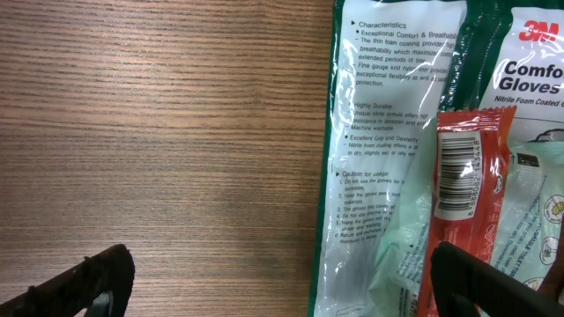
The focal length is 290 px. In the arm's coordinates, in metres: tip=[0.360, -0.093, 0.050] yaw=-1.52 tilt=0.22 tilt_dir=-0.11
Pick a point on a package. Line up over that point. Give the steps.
Package: at (392, 48)
Where the gripper would land: (277, 195)
Offset right in the picture ≈ 0.049 m
Offset up in the picture ≈ 0.074 m
Picture right, in the arm's axes = (cos(yaw), sin(yaw)) = (cos(-1.52), sin(-1.52)) = (0.051, -0.999)
Picture up, in the arm's axes = (-sin(yaw), cos(yaw)) = (0.999, 0.051)
Move = offset right · picture right + offset up · picture up = 0.049 · (0.051, -0.999) + 0.074 · (0.999, 0.051) = (0.076, -0.045) m
Target = tip + move = (0.360, -0.093) + (0.076, -0.045) = (0.436, -0.138) m
Distance to move = √(0.076² + (-0.045)²) = 0.088 m
Lined up before moving (within 0.02 m)? 0.088 ≥ 0.02, so no
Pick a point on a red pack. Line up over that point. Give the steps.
Red pack: at (472, 131)
Where the gripper would land: (277, 195)
Offset right in the picture ≈ 0.066 m
Offset up in the picture ≈ 0.042 m
Picture right, in the arm's axes = (cos(yaw), sin(yaw)) = (cos(-1.52), sin(-1.52)) = (0.051, -0.999)
Picture up, in the arm's axes = (-sin(yaw), cos(yaw)) = (0.999, 0.051)
Move = offset right · picture right + offset up · picture up = 0.066 · (0.051, -0.999) + 0.042 · (0.999, 0.051) = (0.045, -0.064) m
Target = tip + move = (0.360, -0.093) + (0.045, -0.064) = (0.405, -0.157) m
Distance to move = √(0.045² + (-0.064)²) = 0.078 m
Lined up before moving (within 0.02 m)? 0.078 ≥ 0.02, so no
